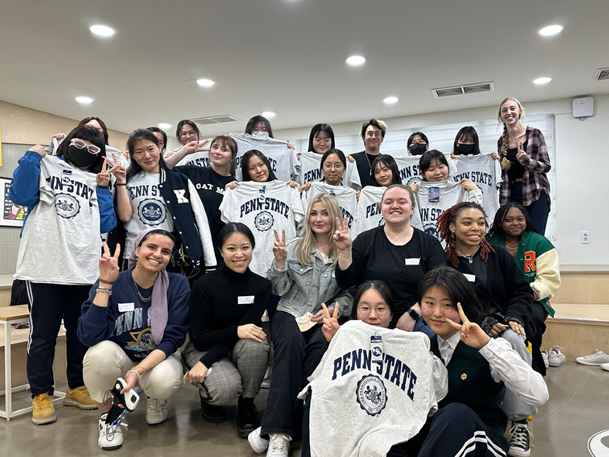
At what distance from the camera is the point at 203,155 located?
4215 millimetres

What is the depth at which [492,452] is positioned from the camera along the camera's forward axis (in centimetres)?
155

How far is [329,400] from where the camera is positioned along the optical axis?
6.07 feet

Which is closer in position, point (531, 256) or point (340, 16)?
point (531, 256)

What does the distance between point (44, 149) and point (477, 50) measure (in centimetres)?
437

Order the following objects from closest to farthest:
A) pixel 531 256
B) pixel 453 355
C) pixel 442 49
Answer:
pixel 453 355 → pixel 531 256 → pixel 442 49

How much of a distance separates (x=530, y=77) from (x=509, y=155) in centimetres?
263

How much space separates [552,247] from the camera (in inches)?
119

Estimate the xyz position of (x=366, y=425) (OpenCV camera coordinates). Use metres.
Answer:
(0.24, 0.77, 1.81)

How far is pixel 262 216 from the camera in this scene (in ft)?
11.5

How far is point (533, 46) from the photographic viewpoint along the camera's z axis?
491cm

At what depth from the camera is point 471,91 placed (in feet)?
21.3

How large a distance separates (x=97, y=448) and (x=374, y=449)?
1.45 metres

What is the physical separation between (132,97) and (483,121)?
543cm

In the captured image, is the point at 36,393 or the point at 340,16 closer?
the point at 36,393

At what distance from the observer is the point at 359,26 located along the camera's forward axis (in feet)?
14.6

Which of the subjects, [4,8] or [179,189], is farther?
[4,8]

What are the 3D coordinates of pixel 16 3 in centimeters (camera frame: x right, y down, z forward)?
(-249, -194, 396)

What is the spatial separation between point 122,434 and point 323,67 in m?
4.47

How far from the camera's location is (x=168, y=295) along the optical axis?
2592 millimetres

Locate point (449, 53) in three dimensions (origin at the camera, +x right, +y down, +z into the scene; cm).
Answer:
(161, -195, 511)

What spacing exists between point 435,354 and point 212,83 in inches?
200

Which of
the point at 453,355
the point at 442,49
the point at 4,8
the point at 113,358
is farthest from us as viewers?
the point at 442,49
